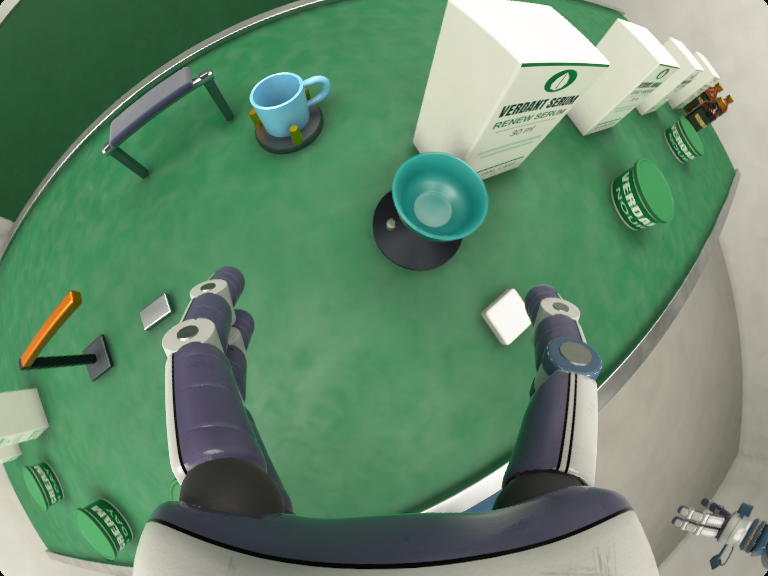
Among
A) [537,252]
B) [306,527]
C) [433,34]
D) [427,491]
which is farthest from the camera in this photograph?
[433,34]

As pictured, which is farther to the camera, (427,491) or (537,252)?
(537,252)

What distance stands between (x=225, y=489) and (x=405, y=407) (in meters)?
0.306

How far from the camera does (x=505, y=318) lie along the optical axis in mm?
312

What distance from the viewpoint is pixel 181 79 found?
22.8 centimetres

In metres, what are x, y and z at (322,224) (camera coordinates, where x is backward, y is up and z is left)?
(-0.334, 0.076, 0.074)

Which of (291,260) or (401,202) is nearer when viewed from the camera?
(401,202)

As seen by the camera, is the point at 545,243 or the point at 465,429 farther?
the point at 545,243

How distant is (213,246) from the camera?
1.063 ft

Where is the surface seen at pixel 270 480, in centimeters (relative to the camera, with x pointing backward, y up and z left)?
(-4.0, -3.3, 2.0)

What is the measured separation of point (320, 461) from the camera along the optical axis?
299 mm

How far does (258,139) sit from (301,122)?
0.221 feet

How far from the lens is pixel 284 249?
0.328m

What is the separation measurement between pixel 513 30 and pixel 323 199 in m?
0.277

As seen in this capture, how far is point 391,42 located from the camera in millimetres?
384

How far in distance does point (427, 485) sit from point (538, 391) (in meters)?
0.321

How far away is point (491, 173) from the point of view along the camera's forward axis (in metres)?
0.339

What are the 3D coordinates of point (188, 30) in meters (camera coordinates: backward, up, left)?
(-1.001, 1.665, 1.264)

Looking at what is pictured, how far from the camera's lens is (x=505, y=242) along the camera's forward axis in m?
0.344

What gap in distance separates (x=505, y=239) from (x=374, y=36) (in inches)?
17.17

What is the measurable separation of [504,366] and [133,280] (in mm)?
530

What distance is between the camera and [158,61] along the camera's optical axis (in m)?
1.063

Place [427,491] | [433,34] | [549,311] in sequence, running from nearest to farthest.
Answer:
[549,311], [427,491], [433,34]
